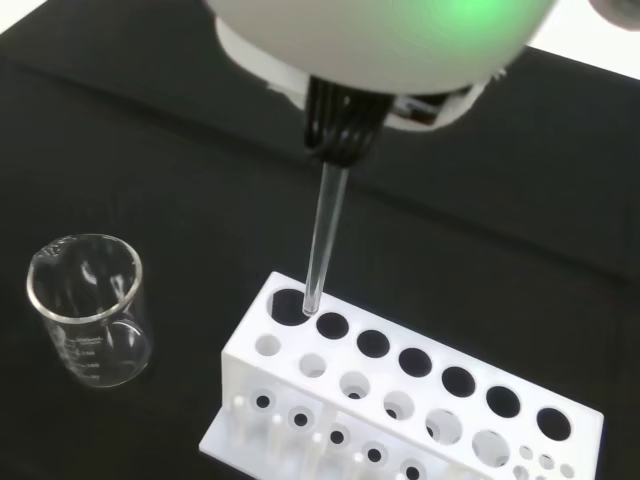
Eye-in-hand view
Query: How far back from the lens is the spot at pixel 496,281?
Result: Maybe 54.0 cm.
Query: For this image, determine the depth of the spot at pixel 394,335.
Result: Roughly 39.3 cm from the viewpoint.
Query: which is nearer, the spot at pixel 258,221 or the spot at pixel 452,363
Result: That's the spot at pixel 452,363.
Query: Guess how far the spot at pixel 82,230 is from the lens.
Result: The spot at pixel 82,230 sits about 52.2 cm away.
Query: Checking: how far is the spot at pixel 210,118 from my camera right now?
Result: The camera is 62.9 cm from the spot at pixel 210,118.
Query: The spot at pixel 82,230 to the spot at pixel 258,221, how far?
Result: Roughly 14.9 cm in a straight line.
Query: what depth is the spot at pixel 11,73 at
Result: Close to 63.5 cm.
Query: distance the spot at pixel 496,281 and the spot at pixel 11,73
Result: Roughly 52.6 cm in a straight line.
